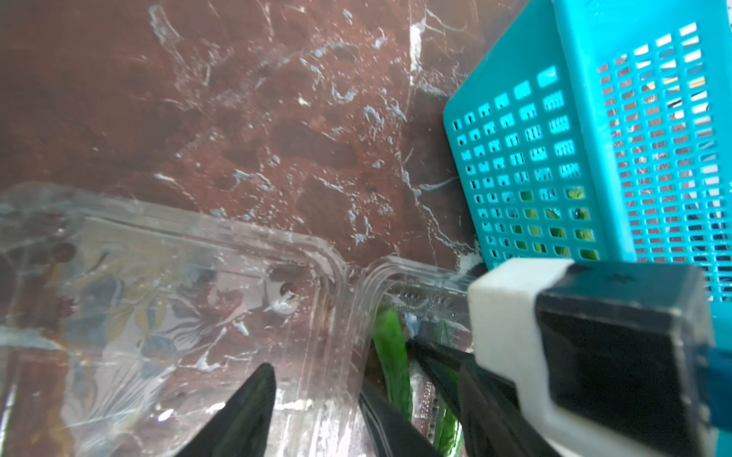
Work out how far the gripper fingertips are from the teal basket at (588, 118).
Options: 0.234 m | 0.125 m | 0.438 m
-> 0.125 m
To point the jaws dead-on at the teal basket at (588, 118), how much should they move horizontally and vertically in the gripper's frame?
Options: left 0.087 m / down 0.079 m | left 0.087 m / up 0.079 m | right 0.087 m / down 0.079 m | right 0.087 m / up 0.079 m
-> right 0.087 m / up 0.079 m
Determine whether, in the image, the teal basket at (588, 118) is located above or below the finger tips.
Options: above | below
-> above
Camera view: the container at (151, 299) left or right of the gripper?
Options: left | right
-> left
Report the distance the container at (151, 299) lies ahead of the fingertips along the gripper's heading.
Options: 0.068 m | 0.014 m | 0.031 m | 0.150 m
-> 0.031 m
